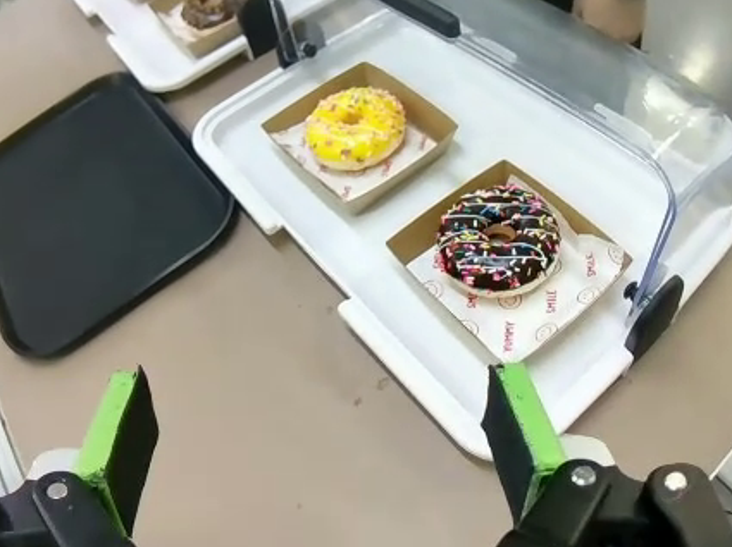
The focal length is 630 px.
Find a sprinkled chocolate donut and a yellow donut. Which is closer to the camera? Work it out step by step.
Sprinkled chocolate donut: at (498, 236), depth ≈ 46.5 cm
Yellow donut: at (355, 128), depth ≈ 54.5 cm
Compare the depths: 46.5 < 54.5
Closer: sprinkled chocolate donut
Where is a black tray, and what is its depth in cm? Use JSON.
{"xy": [95, 205], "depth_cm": 62.3}
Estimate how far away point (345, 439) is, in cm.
43.8
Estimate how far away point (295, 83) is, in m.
0.650
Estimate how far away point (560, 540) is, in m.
0.077
